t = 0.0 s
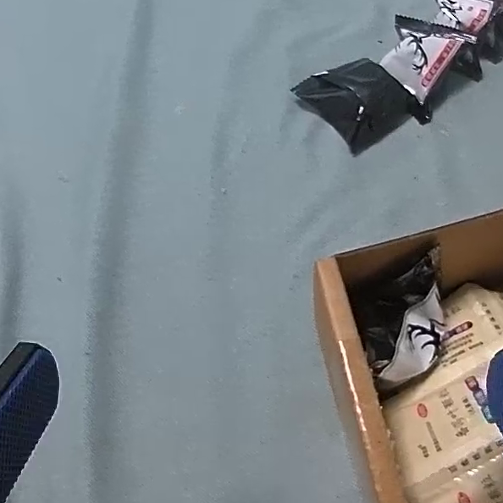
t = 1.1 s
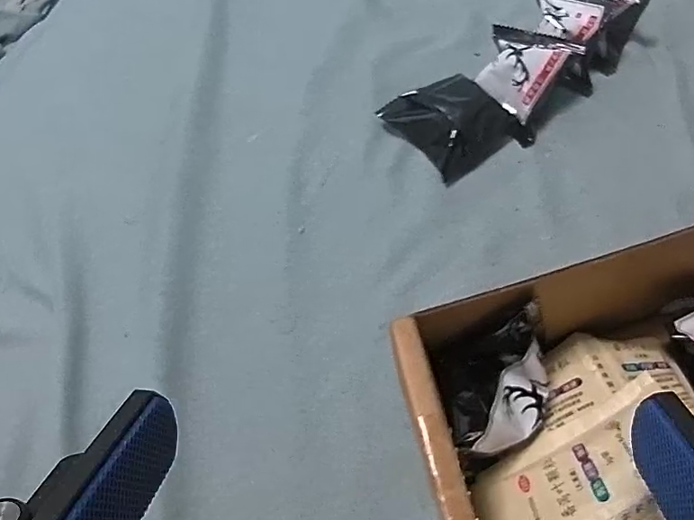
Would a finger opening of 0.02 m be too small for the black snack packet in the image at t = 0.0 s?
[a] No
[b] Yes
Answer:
b
